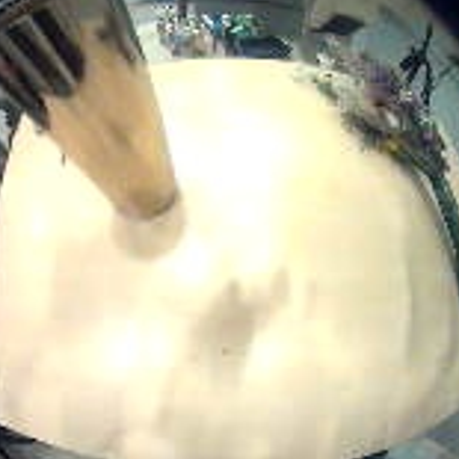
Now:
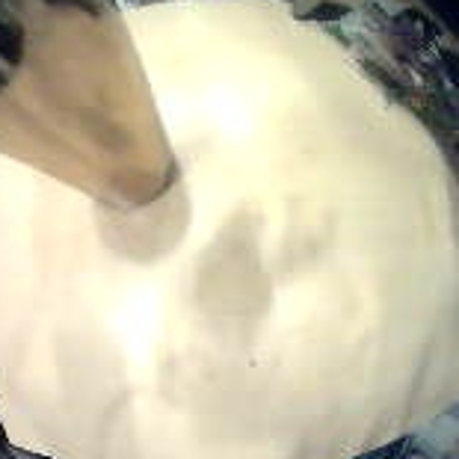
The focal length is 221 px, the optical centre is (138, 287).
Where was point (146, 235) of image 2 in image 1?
[149, 240]
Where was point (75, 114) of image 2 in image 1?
[117, 137]
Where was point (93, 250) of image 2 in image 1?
[105, 247]
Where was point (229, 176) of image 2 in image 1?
[218, 202]
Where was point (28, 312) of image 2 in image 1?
[39, 292]
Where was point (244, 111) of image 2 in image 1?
[236, 155]
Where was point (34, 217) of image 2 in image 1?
[62, 216]
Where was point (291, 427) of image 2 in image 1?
[261, 427]
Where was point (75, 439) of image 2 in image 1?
[54, 419]
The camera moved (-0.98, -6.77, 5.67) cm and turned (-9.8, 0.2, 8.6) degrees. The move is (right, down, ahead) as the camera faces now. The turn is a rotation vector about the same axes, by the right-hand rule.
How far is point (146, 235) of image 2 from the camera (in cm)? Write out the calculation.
In image 1: (149, 240)
Lens distortion: small
Without the rotation = (149, 240) rotated by (9.8, -0.2, -8.6) degrees = (138, 198)
Shift in y = 198 − 235 = -37 px
Pixels from centre = 198 − 287 = -89 px
Depth = (focal length × move down − pixels from centre × move ahead) ÷ shift = (221 × (-6.77) − (-89) × 5.67) ÷ (-37) = (-1496.17 − (-504.63)) ÷ (-37) = -991.54 ÷ (-37) = 26.8 cm
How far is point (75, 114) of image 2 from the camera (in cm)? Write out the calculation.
In image 1: (117, 137)
Lens distortion: too large to triangulate
Estimated depth ≈ 8.4 cm
